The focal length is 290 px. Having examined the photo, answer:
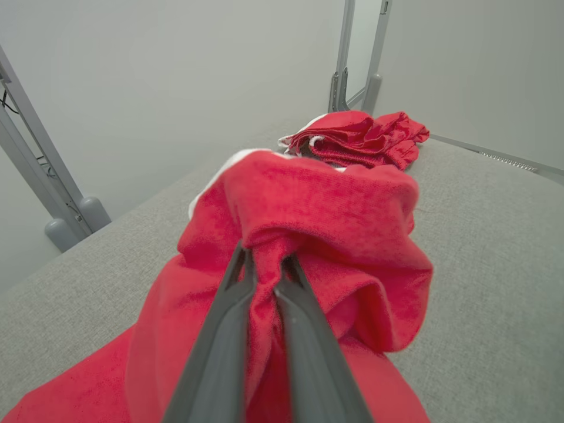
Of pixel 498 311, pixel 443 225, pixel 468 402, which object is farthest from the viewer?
pixel 443 225

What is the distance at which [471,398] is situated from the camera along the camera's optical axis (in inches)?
7.75

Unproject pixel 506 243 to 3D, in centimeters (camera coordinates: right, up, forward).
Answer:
(24.4, -3.5, 31.7)

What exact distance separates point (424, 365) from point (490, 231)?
0.201m

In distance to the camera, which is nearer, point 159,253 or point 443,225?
point 159,253

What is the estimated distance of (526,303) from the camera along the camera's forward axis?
26.1cm

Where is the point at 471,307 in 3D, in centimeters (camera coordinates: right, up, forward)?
(16.6, -8.4, 25.2)

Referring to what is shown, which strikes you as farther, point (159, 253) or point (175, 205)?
point (175, 205)

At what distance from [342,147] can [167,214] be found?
223 mm

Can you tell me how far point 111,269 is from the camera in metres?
0.259

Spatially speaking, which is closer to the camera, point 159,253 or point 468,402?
point 468,402

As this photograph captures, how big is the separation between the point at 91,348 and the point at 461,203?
1.362 ft

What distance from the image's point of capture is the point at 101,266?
0.262 m

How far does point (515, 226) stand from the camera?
0.337 m

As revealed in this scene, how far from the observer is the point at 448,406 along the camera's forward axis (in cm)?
19.1

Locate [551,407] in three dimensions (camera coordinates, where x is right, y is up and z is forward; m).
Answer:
(0.196, -0.142, 0.199)

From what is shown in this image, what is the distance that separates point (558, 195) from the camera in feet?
1.244

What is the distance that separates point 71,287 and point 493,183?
1.669 ft

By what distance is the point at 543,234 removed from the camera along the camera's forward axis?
32.8 cm

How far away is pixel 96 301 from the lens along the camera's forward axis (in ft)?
0.762

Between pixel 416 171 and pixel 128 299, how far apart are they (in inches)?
15.15

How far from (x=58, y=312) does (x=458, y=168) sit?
1.639ft

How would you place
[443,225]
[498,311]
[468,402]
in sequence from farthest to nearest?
1. [443,225]
2. [498,311]
3. [468,402]
